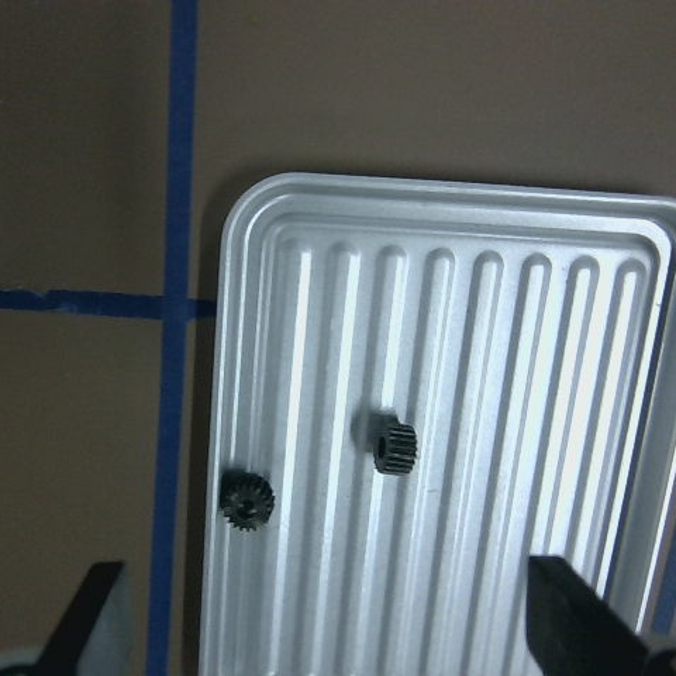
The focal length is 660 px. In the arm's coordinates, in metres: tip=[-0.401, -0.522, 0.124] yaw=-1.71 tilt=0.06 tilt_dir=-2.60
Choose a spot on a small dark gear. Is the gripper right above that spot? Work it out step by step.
Small dark gear: at (248, 499)
Spot straight below the gripper: (292, 426)
Gap right in the image ≈ -0.019 m
Gap up in the image ≈ -0.030 m
Image right, in the arm's axes = (cos(yaw), sin(yaw)) = (cos(-1.71), sin(-1.71)) = (-0.139, -0.990)
Image up, in the arm's axes = (-sin(yaw), cos(yaw)) = (0.990, -0.139)
Move = gap right × image right + gap up × image up = -0.019 × (-0.139, -0.990) + (-0.030) × (0.990, -0.139) = (-0.027, 0.023) m
Goal = tip + move = (-0.401, -0.522) + (-0.027, 0.023) = (-0.428, -0.499) m
Length of the move = √((-0.027)² + 0.023²) = 0.035 m
Lined up (within 0.02 m)? 0.035 ≥ 0.02, so no
